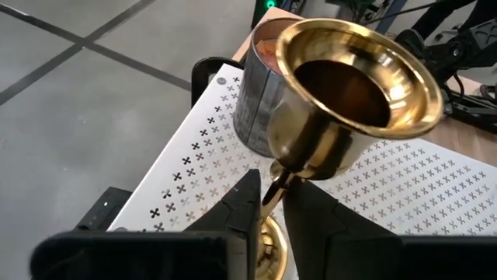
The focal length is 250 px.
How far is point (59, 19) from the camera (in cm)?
184.3
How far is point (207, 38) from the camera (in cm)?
201.5
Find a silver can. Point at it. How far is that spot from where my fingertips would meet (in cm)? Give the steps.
Where the fingertips would meet: pixel (273, 186), depth ≈ 11.0 cm
Silver can: pixel (259, 98), depth ≈ 18.3 cm
Forward = object depth − fingertip depth = 18.3 − 11.0 = 7.3 cm
Right of the fingertips ≈ -0.3 cm
Down from the fingertips ≈ -5.1 cm
Distance = √(forward² + right² + down²) = √(7.3² + (-0.3)² + (-5.1)²) = 8.9 cm
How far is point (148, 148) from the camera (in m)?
1.355
